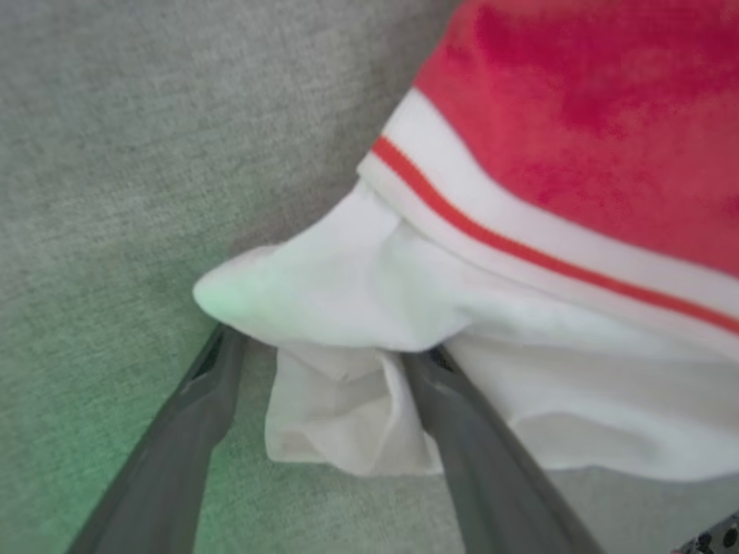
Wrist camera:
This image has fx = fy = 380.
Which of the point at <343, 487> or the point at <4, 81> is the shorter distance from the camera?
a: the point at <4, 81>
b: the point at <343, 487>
a
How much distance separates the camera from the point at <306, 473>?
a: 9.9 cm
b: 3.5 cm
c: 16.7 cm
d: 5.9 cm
a
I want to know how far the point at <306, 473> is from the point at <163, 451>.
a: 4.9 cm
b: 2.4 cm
a
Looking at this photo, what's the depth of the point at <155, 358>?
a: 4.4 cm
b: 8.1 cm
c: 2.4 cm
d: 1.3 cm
b
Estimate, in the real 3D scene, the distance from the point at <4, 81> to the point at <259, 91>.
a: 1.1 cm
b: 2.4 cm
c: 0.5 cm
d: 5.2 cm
d
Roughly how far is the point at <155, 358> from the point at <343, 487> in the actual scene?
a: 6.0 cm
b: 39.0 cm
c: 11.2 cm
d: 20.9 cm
a
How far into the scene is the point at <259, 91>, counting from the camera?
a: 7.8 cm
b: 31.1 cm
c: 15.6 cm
a
